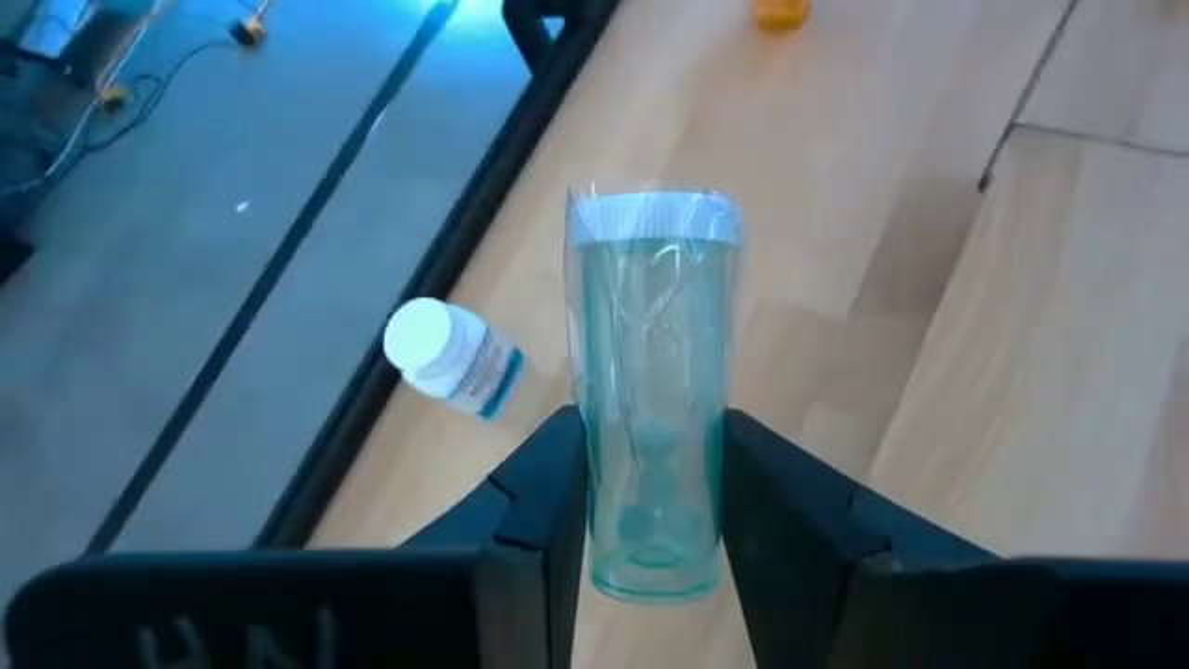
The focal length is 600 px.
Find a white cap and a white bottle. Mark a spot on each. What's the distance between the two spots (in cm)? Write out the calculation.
White cap: pixel (422, 331), depth ≈ 29.8 cm
White bottle: pixel (456, 359), depth ≈ 30.3 cm
Gap across the image ≈ 2.1 cm
Depth gap = 30.3 − 29.8 = 0.5 cm
Distance = √(gap across the image² + depth gap²) = √(2.1² + 0.5²) = 2.2 cm
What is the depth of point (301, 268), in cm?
166.5
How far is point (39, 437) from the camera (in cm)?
172.0
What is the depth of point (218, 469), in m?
1.502
